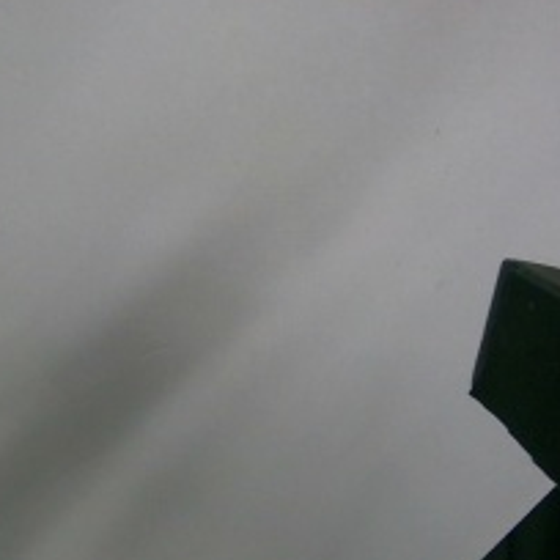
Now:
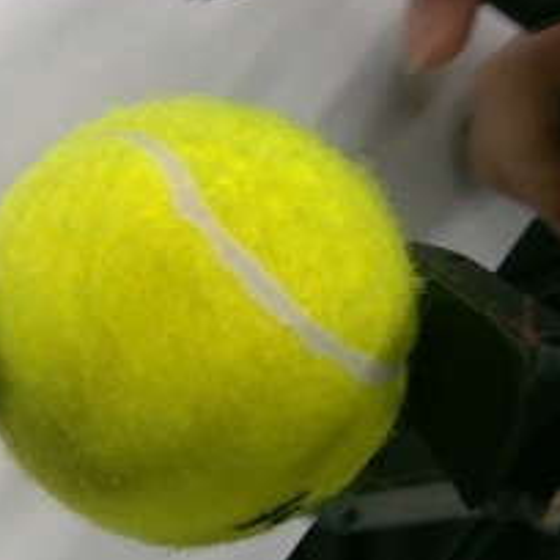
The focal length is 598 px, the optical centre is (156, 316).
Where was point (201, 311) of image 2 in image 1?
out of view
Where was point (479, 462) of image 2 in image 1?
on the gripper
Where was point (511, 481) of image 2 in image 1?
on the gripper
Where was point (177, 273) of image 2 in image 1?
out of view
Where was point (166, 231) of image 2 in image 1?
out of view
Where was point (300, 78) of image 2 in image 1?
out of view
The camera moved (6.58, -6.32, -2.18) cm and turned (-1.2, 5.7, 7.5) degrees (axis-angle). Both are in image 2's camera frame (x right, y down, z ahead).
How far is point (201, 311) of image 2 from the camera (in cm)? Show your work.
In image 1: out of view, so can't triangulate
Estimated depth ≈ 7.1 cm
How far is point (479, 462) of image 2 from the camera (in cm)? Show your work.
In image 1: it moves with the camera, so can't triangulate
Estimated depth ≈ 8.0 cm
